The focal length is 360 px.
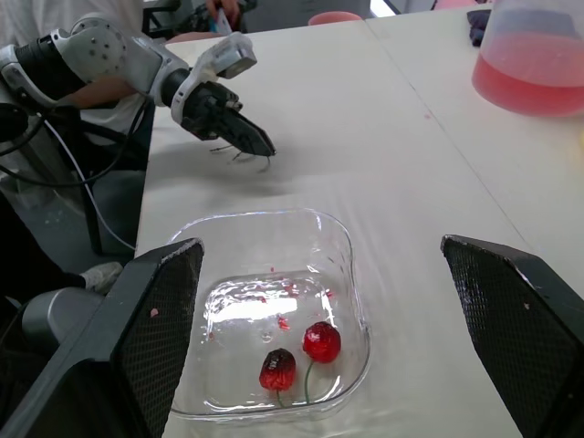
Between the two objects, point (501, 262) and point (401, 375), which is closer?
point (501, 262)

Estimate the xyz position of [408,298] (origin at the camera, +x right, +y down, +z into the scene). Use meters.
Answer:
(0.101, 0.071, 0.316)

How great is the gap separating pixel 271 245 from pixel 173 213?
12.4cm

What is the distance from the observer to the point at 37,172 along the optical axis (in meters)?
1.06

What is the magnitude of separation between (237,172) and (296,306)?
19.4cm

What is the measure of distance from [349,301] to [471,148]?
10.50 inches

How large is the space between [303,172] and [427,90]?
0.25 m

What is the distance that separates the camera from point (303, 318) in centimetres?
31.3

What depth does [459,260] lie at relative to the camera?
95mm

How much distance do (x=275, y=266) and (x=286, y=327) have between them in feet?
0.20

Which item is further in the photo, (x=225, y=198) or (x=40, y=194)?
(x=40, y=194)

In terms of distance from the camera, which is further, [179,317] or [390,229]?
[390,229]

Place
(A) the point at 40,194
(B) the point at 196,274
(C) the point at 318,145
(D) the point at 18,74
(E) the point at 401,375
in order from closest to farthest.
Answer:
(B) the point at 196,274 → (E) the point at 401,375 → (D) the point at 18,74 → (C) the point at 318,145 → (A) the point at 40,194

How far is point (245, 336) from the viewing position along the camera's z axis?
308mm

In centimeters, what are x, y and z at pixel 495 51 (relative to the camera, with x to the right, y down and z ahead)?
(26.7, -22.1, 46.8)

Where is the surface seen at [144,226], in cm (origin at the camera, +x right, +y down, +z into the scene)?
(-16.7, 0.9, 39.9)

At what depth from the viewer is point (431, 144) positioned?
45.1 centimetres

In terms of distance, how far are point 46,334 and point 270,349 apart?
30.6 centimetres

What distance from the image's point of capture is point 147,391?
0.06 meters

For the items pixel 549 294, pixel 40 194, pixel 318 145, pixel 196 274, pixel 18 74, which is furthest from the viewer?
pixel 40 194

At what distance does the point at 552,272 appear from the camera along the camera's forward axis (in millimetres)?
70

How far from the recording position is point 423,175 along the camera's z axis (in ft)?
1.37

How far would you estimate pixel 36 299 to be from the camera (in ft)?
1.48
